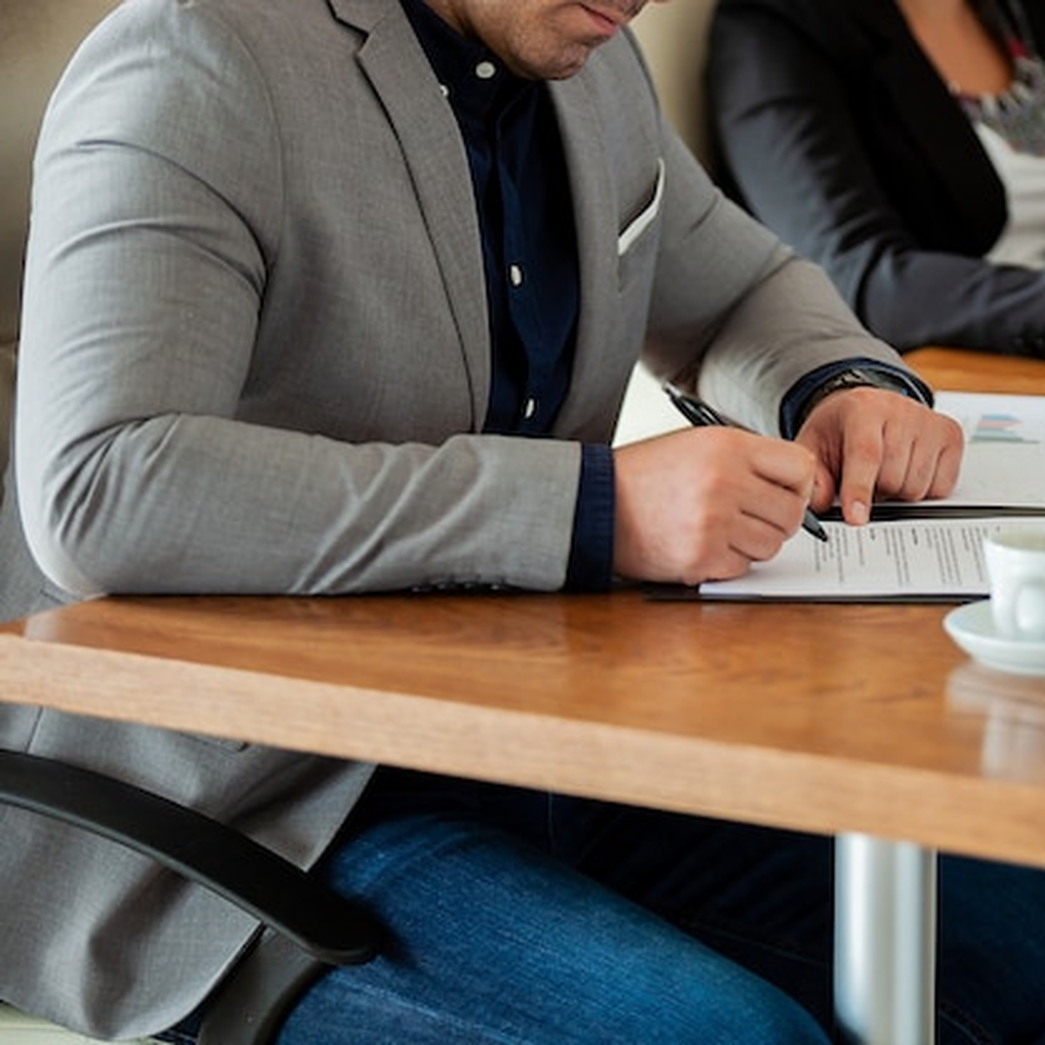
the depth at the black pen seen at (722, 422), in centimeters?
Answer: 209.6 centimeters
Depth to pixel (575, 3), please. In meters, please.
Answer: 2.123 meters
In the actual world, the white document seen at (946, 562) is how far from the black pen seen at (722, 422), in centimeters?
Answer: 16.9 centimeters
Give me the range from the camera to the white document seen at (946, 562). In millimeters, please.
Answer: 2029 millimeters
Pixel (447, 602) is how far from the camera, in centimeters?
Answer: 195.9 centimeters
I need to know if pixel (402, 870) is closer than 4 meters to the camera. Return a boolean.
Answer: True
